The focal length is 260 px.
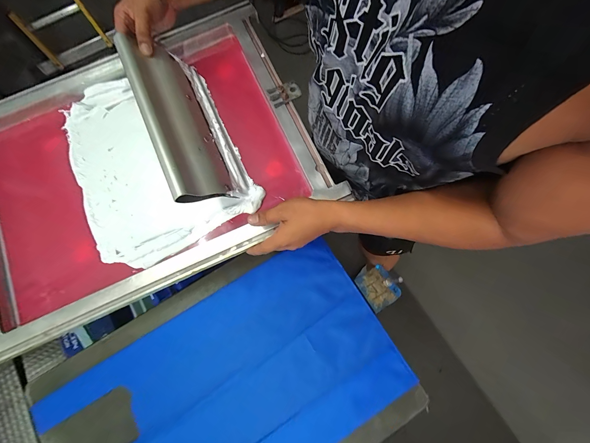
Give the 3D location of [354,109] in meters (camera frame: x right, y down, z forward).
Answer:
(0.066, -0.125, 0.287)

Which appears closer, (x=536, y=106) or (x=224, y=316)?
(x=536, y=106)

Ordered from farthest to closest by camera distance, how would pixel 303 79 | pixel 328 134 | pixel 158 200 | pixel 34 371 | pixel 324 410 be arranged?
pixel 303 79
pixel 34 371
pixel 158 200
pixel 324 410
pixel 328 134

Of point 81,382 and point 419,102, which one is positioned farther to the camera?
point 81,382

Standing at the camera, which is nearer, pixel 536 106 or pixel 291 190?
pixel 536 106

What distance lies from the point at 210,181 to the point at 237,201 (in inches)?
3.06

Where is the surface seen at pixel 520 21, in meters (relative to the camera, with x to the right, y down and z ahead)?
(0.121, -0.108, 0.139)

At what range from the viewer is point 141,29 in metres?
0.42

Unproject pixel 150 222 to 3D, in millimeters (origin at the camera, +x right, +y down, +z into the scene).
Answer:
(-268, 2, 478)

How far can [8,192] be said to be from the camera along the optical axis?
528mm

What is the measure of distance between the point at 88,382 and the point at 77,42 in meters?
2.16

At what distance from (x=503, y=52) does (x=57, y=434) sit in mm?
753

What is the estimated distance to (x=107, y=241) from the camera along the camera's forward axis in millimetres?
458

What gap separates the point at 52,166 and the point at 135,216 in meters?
0.29

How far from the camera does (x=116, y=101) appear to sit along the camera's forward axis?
53.1 centimetres

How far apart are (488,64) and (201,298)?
0.52 m

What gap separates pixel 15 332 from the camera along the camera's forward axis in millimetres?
410

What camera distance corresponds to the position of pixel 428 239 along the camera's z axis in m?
0.35

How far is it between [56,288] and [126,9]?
486 mm

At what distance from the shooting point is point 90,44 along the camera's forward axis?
1734 mm

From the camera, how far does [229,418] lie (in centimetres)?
44.6

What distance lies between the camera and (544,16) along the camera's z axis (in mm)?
132

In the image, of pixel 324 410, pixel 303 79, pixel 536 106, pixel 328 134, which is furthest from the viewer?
pixel 303 79
